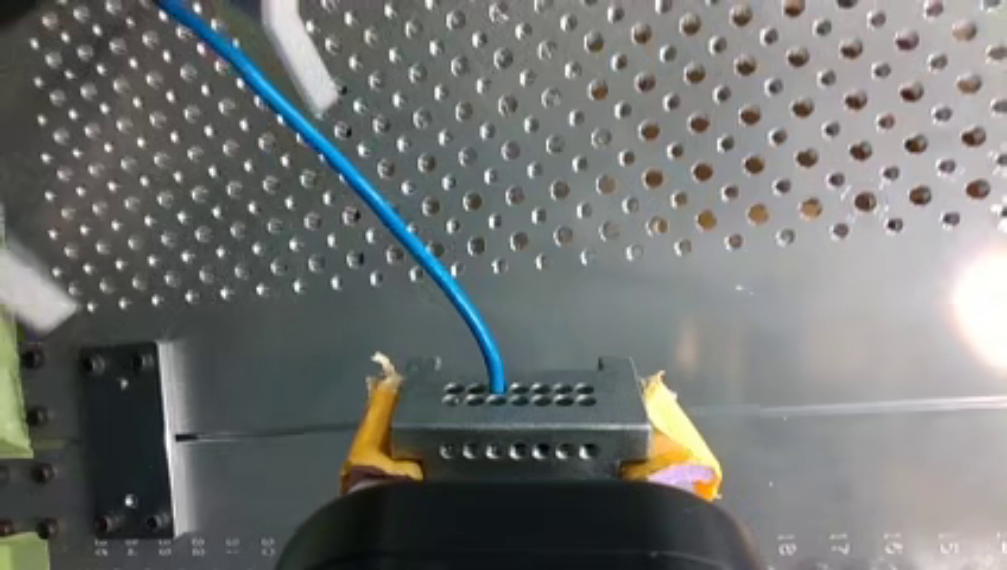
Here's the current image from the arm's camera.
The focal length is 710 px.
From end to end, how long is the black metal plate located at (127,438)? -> It comes to about 0.099 metres.
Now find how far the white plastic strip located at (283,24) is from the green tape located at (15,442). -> Around 0.266 metres.
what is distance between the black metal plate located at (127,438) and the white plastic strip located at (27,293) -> About 0.099 metres apart.
